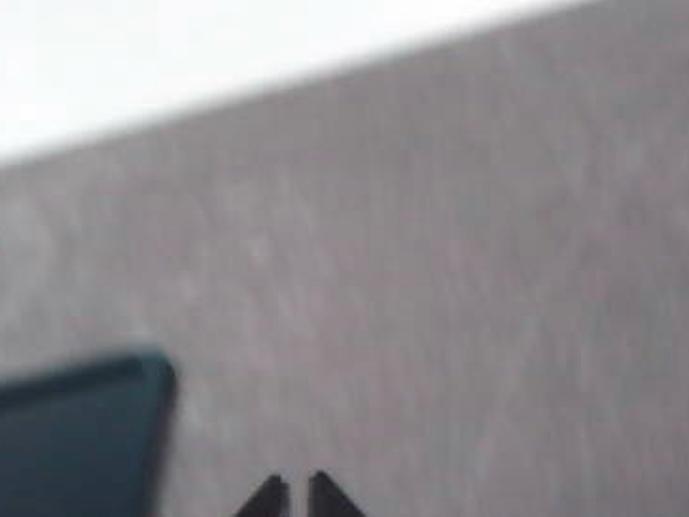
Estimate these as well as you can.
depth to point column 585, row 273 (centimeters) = 39.9
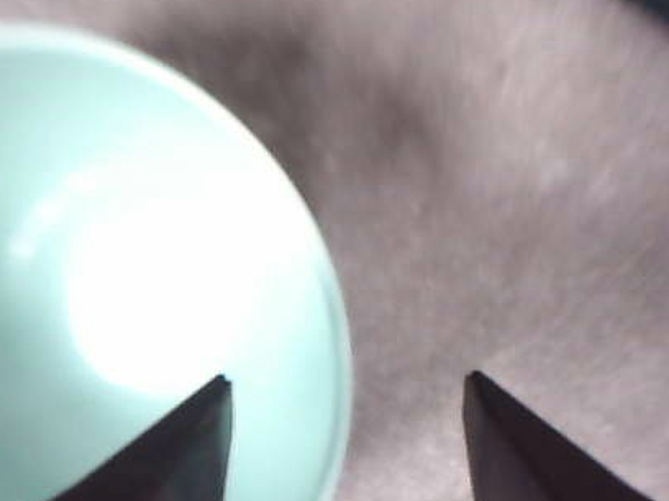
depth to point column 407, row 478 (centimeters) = 18.3
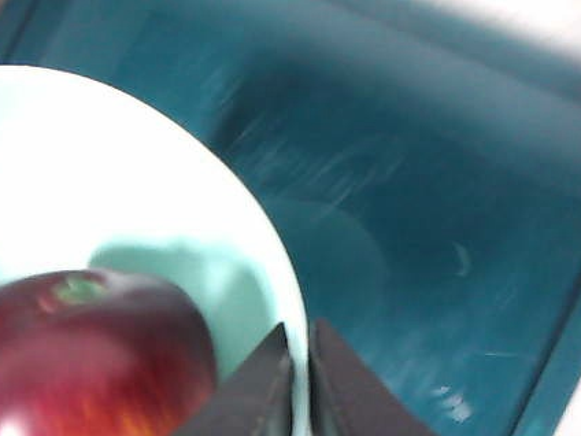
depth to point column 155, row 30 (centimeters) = 25.5
